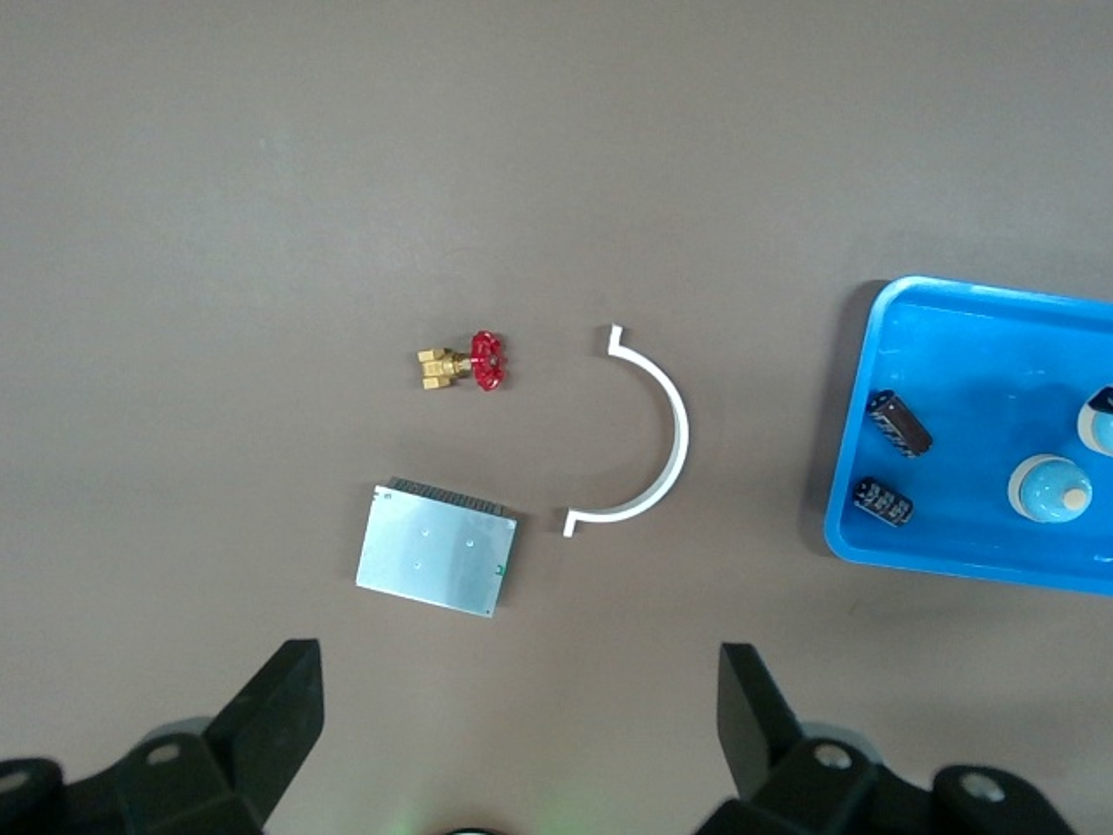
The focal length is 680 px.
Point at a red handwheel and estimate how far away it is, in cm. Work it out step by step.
Pixel: (489, 364)
Opposite edges: (487, 331), (487, 390)
Size in the image = 390 - 331 = 59 px
True size ≈ 5.1 cm
Distance = focal length · true size / size in the image = 680 · 5.1 / 59 = 58.8 cm
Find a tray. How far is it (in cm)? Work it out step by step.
Pixel: (995, 366)
Opposite edges: (966, 576), (1003, 288)
Size in the image = √((1003 - 966)² + (576 - 288)²) = 290 px
True size ≈ 26.5 cm
Distance = focal length · true size / size in the image = 680 · 26.5 / 290 = 62.1 cm
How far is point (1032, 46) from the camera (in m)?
0.571
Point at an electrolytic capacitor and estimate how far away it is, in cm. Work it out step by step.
Pixel: (879, 500)
Opposite edges: (856, 486), (908, 518)
Size in the image = √((908 - 856)² + (518 - 486)²) = 61 px
True size ≈ 5.6 cm
Distance = focal length · true size / size in the image = 680 · 5.6 / 61 = 62.4 cm
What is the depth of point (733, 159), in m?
0.586
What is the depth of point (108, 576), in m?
0.650
